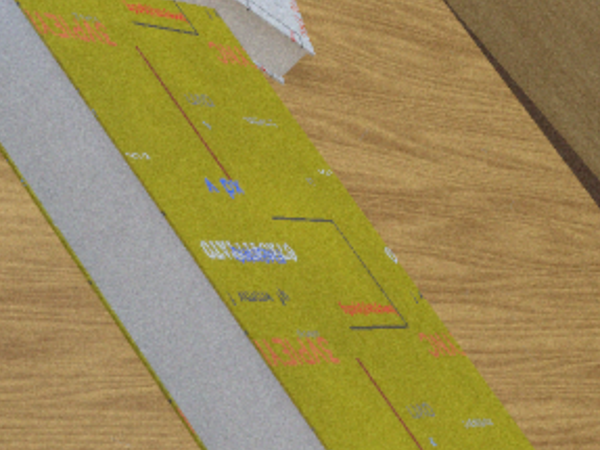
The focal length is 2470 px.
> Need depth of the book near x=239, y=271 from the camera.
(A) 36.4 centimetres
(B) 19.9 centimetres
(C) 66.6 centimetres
C
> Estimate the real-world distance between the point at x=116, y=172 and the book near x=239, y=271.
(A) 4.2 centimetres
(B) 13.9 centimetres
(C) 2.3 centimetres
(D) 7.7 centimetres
A
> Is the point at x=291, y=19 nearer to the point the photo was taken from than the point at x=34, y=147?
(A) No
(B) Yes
A
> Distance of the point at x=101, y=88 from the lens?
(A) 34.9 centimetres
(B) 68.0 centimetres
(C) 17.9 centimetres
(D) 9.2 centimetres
B
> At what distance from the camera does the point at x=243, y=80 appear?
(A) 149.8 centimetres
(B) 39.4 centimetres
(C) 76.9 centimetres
C
